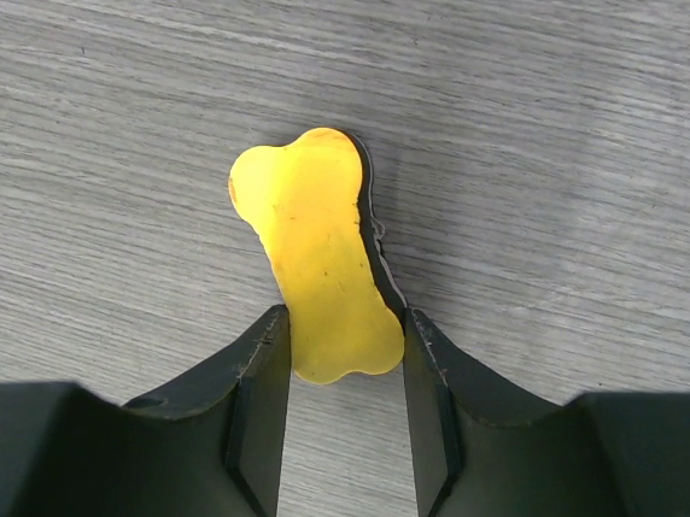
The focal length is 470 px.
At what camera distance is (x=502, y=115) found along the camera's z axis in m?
0.134

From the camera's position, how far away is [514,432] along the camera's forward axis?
0.046 m

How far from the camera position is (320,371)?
0.139 metres

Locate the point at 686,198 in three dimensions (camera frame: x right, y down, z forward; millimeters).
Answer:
(97, -17, 130)

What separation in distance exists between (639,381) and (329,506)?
116 mm

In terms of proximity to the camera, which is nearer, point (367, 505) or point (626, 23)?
point (626, 23)

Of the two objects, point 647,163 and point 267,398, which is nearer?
point 267,398

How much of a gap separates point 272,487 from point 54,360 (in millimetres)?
120

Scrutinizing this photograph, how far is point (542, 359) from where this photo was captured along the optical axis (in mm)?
148

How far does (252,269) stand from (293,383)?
4.3 centimetres

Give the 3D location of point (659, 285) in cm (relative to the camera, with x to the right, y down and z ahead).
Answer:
(9.4, 0.8, 13.7)

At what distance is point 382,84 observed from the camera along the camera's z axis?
0.454 feet

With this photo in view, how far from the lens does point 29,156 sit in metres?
0.164

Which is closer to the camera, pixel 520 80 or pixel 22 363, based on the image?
pixel 520 80

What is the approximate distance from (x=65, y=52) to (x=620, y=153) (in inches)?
6.83

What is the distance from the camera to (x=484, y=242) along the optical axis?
0.143 metres

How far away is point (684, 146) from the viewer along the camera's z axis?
0.128m

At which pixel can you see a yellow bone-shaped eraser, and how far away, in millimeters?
(321,257), 130 millimeters
